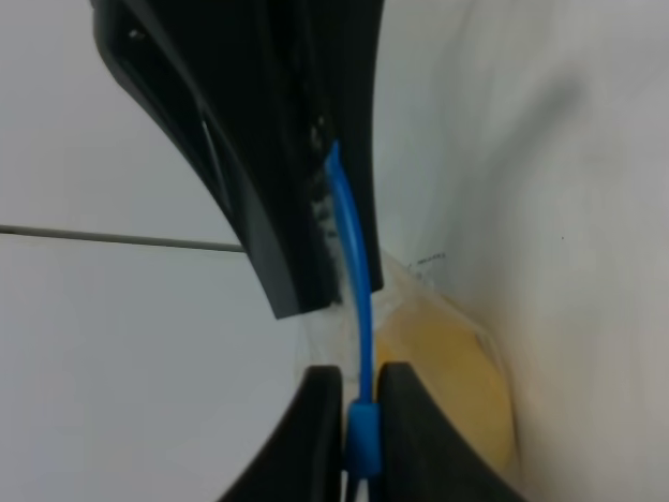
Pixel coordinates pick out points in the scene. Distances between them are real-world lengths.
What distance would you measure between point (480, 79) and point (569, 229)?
0.11 m

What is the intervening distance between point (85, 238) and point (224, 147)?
0.39 metres

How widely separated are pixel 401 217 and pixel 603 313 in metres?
0.19

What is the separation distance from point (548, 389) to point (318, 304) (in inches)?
5.68

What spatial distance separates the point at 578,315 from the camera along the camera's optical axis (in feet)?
0.83

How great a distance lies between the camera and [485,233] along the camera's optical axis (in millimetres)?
319

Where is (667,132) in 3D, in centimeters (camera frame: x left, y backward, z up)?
(-11.0, -21.8, 3.9)

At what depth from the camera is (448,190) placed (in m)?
0.36

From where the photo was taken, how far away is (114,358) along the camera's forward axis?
0.47 metres

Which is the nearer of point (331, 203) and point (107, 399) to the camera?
point (331, 203)

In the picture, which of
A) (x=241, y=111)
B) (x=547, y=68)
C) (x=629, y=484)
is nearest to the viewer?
(x=241, y=111)

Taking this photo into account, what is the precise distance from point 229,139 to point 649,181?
0.15 meters

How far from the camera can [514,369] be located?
29.0cm

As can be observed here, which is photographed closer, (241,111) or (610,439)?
(241,111)

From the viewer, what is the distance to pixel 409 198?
0.41 metres

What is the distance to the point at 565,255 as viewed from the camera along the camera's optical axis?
26.2 cm

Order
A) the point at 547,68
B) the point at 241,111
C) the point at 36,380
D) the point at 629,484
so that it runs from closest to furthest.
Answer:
the point at 241,111 → the point at 629,484 → the point at 547,68 → the point at 36,380

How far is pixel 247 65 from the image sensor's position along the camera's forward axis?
0.14 metres

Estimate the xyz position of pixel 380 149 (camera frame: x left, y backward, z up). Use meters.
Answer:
(-0.032, -0.455, 0.071)

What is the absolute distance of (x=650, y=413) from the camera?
0.713 feet

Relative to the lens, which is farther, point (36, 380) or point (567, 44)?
point (36, 380)

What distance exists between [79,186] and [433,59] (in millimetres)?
295

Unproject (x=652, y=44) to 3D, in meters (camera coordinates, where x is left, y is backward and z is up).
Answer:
(-0.110, -0.226, 0.071)
